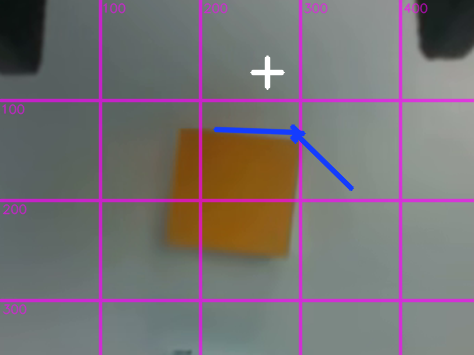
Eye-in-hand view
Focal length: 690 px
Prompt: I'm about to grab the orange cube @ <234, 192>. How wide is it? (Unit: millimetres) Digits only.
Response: 47

